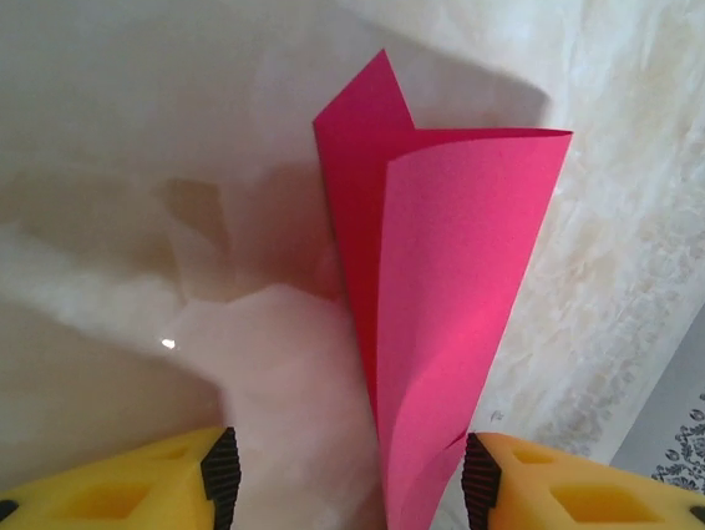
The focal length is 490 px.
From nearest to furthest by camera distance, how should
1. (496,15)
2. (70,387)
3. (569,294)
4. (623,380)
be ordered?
(70,387) < (496,15) < (569,294) < (623,380)

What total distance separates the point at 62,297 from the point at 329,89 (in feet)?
0.168

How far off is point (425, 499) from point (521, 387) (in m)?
0.067

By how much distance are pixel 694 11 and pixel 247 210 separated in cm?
18.2

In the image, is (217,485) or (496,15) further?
(496,15)

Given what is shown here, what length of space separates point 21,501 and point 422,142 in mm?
84

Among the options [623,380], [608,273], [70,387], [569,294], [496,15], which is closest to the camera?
[70,387]

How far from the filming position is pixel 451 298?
125 mm

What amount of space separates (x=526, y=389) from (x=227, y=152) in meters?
0.193

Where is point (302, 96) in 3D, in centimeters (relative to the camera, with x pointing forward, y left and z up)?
(7.8, 0.8, 2.7)

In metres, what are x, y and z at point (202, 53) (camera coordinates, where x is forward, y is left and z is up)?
(0.065, 0.020, 0.028)

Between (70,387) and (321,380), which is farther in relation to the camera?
(321,380)

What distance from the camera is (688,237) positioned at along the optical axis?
0.326 meters

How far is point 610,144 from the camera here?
17.1 centimetres

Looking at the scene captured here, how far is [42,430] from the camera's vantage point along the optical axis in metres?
0.071

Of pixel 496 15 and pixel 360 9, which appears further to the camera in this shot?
pixel 496 15

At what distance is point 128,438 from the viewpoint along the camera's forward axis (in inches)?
3.26

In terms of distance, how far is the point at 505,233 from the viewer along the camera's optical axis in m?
0.130

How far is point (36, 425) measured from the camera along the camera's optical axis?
0.070m

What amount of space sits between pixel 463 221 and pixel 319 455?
0.070 metres

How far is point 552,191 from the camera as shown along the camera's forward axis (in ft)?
0.465

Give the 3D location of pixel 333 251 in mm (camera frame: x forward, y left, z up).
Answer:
(98, 4, 3)

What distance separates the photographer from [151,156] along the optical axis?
66 millimetres
